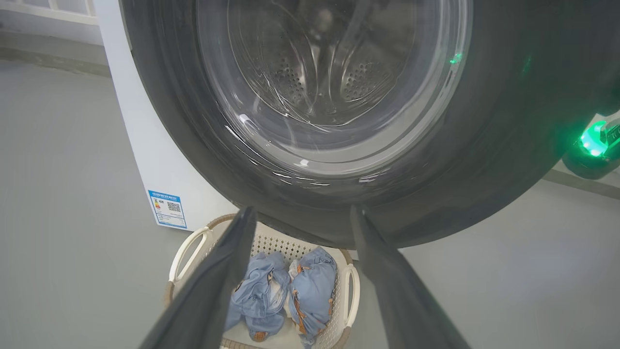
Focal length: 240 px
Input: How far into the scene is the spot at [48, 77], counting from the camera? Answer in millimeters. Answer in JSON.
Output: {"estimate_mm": 975}
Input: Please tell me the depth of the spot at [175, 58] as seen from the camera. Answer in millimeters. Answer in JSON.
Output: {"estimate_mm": 298}
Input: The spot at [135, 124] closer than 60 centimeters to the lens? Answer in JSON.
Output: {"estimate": true}
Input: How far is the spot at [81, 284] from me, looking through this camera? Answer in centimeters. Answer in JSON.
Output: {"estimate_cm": 42.6}
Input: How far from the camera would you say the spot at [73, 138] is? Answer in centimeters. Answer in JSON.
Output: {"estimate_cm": 72.9}
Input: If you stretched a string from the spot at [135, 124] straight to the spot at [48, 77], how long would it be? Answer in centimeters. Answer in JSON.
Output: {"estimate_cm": 108.7}
